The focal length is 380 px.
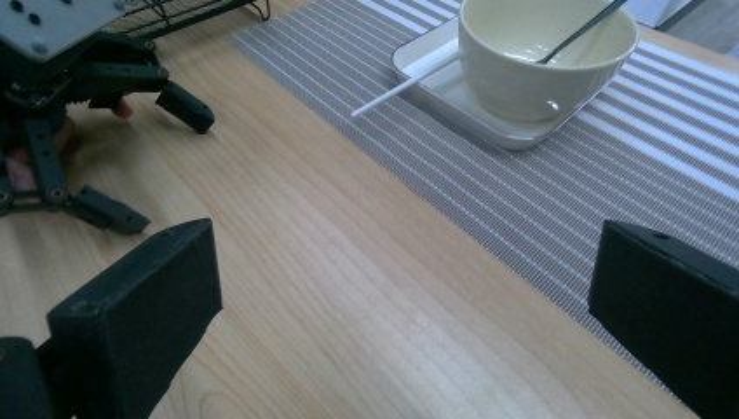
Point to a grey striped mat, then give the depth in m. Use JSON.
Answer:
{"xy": [612, 194], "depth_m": 0.254}

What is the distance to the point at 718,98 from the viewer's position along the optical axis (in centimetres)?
31.3

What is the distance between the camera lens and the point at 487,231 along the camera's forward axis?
0.239 meters

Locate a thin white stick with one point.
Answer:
[401,89]

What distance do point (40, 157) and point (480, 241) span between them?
0.836 feet

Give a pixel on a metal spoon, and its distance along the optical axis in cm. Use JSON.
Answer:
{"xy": [584, 28], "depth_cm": 27.5}

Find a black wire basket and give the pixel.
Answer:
(192, 9)

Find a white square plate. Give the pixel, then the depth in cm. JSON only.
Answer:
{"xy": [436, 74], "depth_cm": 33.5}

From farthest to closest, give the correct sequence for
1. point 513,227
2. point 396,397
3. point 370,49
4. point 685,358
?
point 370,49 > point 513,227 > point 396,397 > point 685,358

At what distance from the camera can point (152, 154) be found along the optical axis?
285 mm

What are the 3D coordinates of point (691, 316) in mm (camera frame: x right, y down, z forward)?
(54, 18, 63)

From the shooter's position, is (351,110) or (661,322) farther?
(351,110)

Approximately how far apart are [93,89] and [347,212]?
0.584 ft

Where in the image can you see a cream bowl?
(542, 60)

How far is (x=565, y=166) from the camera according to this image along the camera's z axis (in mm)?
269

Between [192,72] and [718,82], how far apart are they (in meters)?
0.466

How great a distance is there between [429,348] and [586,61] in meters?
0.250

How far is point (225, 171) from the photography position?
273 millimetres

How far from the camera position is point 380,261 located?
0.228 m

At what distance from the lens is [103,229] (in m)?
0.234

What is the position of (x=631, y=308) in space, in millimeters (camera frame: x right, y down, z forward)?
(52, 19, 74)

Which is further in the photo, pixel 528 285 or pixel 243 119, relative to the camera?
pixel 243 119

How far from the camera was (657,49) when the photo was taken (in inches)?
14.03
